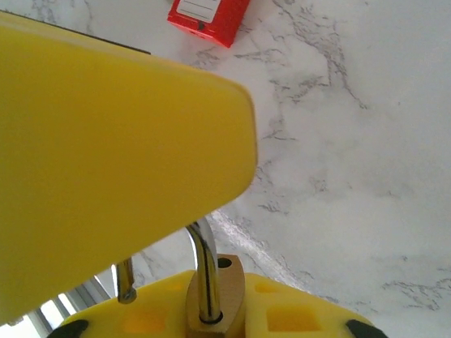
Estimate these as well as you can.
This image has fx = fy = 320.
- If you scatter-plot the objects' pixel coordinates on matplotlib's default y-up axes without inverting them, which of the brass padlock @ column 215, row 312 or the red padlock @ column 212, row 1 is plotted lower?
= the red padlock
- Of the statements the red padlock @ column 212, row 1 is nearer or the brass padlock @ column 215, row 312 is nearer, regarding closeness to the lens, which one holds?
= the brass padlock is nearer
